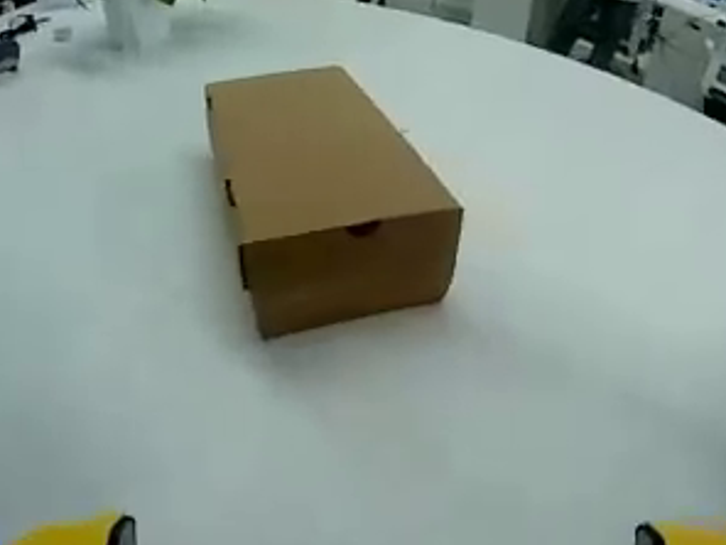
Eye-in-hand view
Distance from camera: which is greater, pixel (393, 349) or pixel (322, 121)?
Pixel (322, 121).
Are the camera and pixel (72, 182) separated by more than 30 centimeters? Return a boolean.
True
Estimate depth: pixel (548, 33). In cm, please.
306.8 centimeters.
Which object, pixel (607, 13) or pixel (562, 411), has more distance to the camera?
Pixel (607, 13).
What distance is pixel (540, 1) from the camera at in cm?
283.5 centimeters.
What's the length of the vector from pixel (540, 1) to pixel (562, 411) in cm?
325.1 centimeters.
